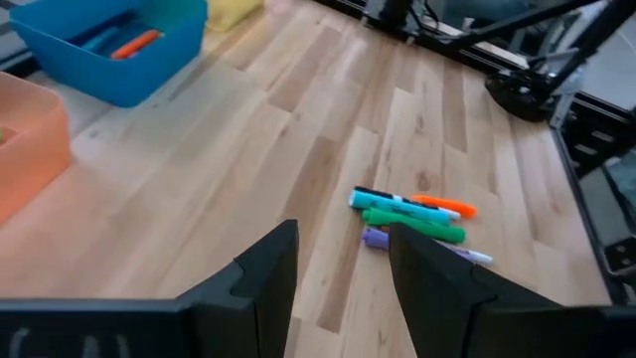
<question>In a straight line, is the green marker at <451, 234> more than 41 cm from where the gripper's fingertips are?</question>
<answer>No.</answer>
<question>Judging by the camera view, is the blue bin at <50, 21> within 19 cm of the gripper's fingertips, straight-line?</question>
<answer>No.</answer>
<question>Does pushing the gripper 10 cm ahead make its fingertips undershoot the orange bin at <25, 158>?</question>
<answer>Yes.</answer>
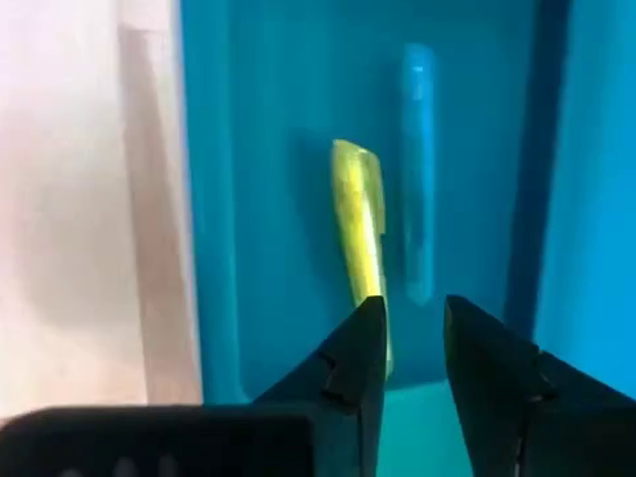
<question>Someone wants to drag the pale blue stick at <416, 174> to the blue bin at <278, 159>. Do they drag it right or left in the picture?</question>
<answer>left</answer>
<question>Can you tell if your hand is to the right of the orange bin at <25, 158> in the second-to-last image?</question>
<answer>Yes.</answer>
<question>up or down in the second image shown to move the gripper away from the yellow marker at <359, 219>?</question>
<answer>down</answer>
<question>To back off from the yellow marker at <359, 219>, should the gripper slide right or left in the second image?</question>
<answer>right</answer>
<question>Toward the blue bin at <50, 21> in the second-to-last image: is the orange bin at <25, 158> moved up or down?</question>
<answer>up</answer>
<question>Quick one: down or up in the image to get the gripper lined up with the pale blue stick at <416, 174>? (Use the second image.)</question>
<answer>up</answer>
